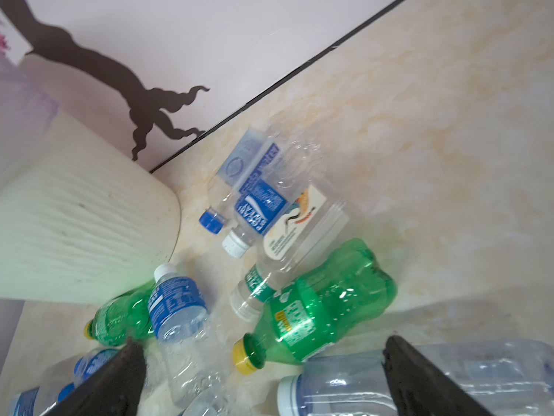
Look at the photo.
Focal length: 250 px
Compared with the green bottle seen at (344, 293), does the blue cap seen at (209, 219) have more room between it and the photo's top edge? no
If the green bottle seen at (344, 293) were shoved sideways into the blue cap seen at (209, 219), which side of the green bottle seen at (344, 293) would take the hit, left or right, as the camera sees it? left
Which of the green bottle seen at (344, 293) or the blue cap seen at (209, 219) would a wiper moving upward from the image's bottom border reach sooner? the green bottle
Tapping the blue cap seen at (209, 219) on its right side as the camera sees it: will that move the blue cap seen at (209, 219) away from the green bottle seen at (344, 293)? yes
